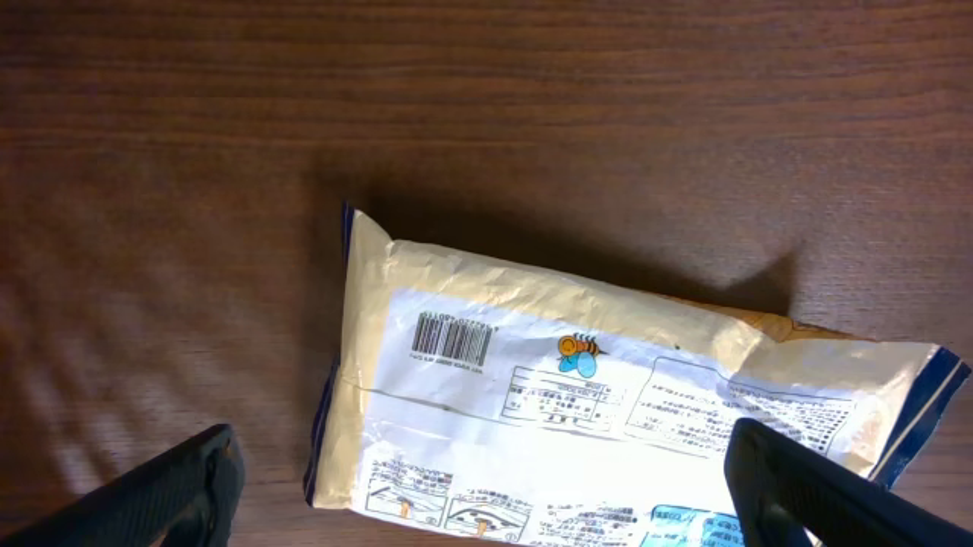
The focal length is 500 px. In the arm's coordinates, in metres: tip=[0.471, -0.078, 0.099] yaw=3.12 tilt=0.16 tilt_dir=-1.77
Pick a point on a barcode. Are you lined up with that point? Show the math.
Barcode: pixel (453, 339)
Where the gripper would land: (480, 313)
Offset right in the image ≈ -0.009 m
Offset up in the image ≈ -0.009 m
Image right, in the arm's axes = (cos(yaw), sin(yaw)) = (cos(3.12), sin(3.12)) = (-1.000, 0.022)
Image up, in the arm's axes = (-sin(yaw), cos(yaw)) = (-0.022, -1.000)
Move = offset right × image right + offset up × image up = -0.009 × (-1.000, 0.022) + (-0.009) × (-0.022, -1.000) = (0.009, 0.009) m
New position = tip + move = (0.471, -0.078) + (0.009, 0.009) = (0.480, -0.069) m
Length of the move = √(0.009² + 0.009²) = 0.013 m
Lined up (within 0.02 m)? 0.013 < 0.02, so yes
